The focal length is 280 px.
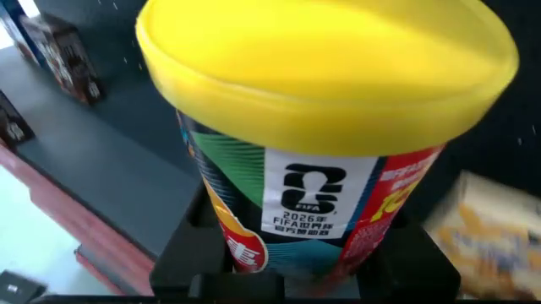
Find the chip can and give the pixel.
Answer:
[313, 203]

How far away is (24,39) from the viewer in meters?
0.58

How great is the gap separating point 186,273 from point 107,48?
0.68 metres

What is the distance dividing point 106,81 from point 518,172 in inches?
28.73

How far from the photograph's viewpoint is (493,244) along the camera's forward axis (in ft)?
0.80

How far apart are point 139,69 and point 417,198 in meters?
0.57

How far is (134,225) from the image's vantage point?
1.232 ft

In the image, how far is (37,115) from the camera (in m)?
0.53

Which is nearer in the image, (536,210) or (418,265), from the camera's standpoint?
(418,265)

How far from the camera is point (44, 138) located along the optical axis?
0.49 metres

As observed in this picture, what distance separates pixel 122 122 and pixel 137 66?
13.7cm

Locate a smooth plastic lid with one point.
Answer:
(329, 68)

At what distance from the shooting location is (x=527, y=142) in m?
0.29

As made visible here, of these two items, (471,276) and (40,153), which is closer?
(471,276)

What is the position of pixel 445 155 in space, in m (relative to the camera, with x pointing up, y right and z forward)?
(-0.006, 0.209, 0.325)

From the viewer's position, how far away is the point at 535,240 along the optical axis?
221mm

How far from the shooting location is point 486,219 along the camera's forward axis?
23.4 cm

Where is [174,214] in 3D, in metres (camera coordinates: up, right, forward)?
(-0.090, -0.133, 0.387)

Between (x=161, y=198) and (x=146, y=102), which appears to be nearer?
(x=161, y=198)
